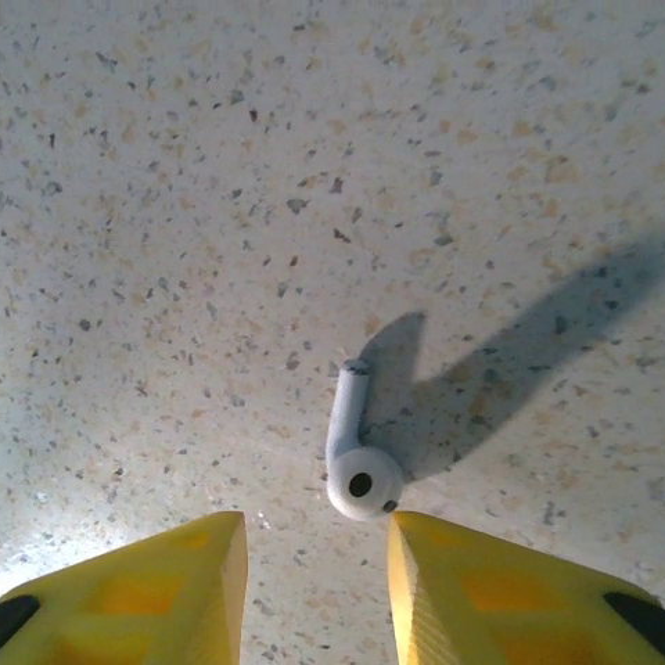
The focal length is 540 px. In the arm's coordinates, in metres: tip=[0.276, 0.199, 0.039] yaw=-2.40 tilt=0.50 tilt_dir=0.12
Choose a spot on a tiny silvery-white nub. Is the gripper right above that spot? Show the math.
Tiny silvery-white nub: pixel (366, 481)
Going straight down, the gripper lands at: (364, 480)
Offset right in the picture ≈ 0.000 m
Offset up in the picture ≈ 0.000 m
Picture right, in the arm's axes = (cos(yaw), sin(yaw)) = (cos(-2.40), sin(-2.40)) = (-0.737, -0.675)
Picture up, in the arm's axes = (-sin(yaw), cos(yaw)) = (0.675, -0.737)
Move = offset right × picture right + offset up × picture up = 0.000 × (-0.737, -0.675) + 0.000 × (0.675, -0.737) = (0.000, 0.000) m
Goal = tip + move = (0.276, 0.199) + (0.000, 0.000) = (0.276, 0.199) m
Length of the move = √(0.000² + 0.000²) = 0.000 m
Lined up (within 0.02 m)? 0.000 < 0.02, so yes
